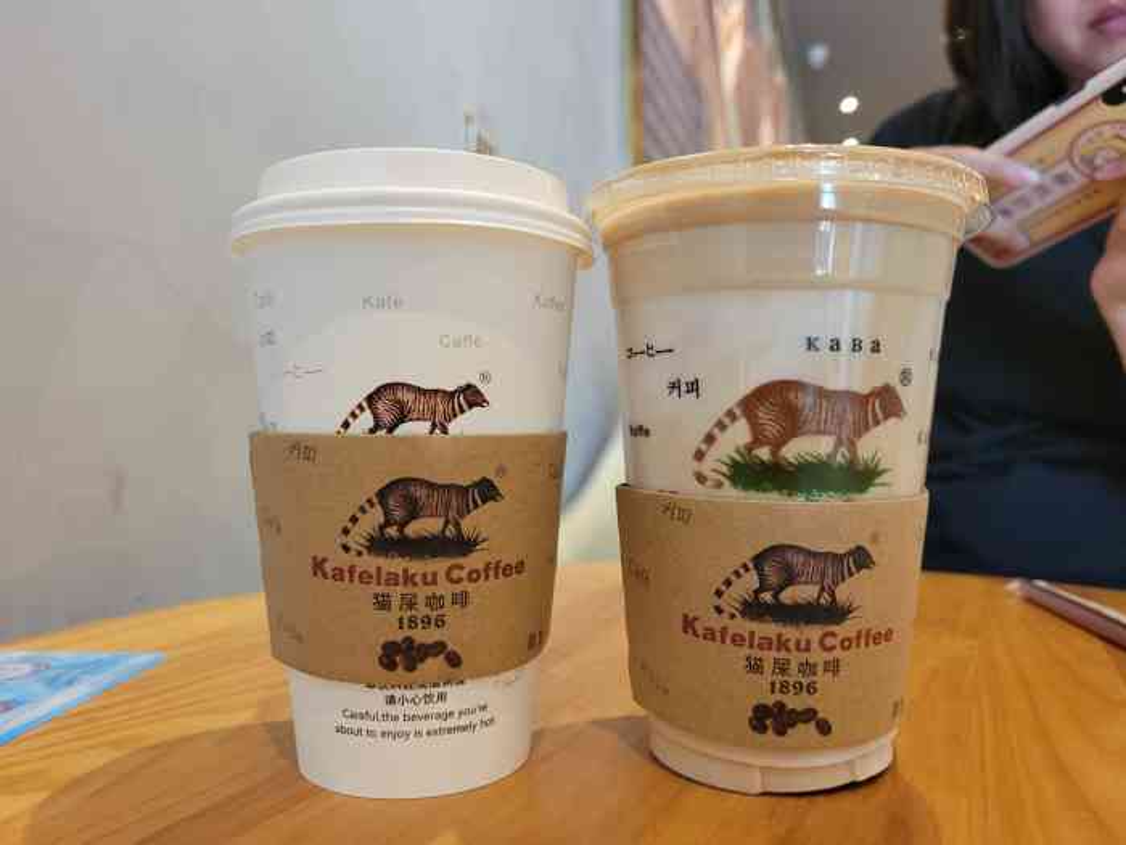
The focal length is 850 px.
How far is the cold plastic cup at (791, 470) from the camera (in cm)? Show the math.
Edges: (787, 145), (787, 795)
True span ≈ 18.1 cm
Span in pixels = 795 − 145 = 650 px
Distance = focal length × true span ÷ span in pixels = 850 × 18.1 ÷ 650 = 23.7 cm
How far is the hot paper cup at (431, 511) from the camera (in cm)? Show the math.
Edges: (411, 147), (411, 797)
True span ≈ 17.6 cm
Span in pixels = 797 − 147 = 650 px
Distance = focal length × true span ÷ span in pixels = 850 × 17.6 ÷ 650 = 23.0 cm
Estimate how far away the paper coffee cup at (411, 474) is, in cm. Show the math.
Edges: (411, 147), (411, 797)
True span ≈ 17.6 cm
Span in pixels = 797 − 147 = 650 px
Distance = focal length × true span ÷ span in pixels = 850 × 17.6 ÷ 650 = 23.0 cm
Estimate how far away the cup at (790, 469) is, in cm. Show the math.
Edges: (786, 146), (786, 793)
True span ≈ 18.1 cm
Span in pixels = 793 − 146 = 647 px
Distance = focal length × true span ÷ span in pixels = 850 × 18.1 ÷ 647 = 23.8 cm
